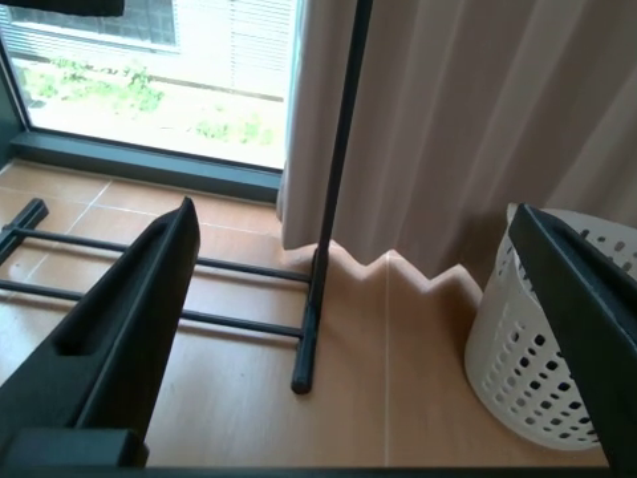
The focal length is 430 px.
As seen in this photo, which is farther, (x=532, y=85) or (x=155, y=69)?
(x=155, y=69)

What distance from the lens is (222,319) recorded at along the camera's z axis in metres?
0.824

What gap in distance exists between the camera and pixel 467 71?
77.4 cm

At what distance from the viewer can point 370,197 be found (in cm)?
92.0

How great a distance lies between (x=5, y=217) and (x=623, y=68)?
4.180 feet

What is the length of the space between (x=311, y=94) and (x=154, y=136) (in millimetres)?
583

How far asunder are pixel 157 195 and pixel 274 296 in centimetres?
42.3

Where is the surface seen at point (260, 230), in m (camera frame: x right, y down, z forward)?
(-0.140, -0.021, 1.050)

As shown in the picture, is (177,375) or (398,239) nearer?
(177,375)

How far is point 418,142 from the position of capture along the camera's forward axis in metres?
0.836

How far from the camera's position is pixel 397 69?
77.2 cm

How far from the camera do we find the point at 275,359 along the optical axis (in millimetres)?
794

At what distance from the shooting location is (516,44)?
0.746 m

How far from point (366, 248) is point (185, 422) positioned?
53.9cm

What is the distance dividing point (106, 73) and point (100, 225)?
485 mm

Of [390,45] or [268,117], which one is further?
[268,117]

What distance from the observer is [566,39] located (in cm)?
72.7

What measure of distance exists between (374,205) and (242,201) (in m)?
0.374

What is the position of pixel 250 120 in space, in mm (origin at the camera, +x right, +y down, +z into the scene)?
(-186, -324, 1170)

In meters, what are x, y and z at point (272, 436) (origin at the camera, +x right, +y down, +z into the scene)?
(-0.071, 0.306, 0.663)

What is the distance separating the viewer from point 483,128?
32.99 inches
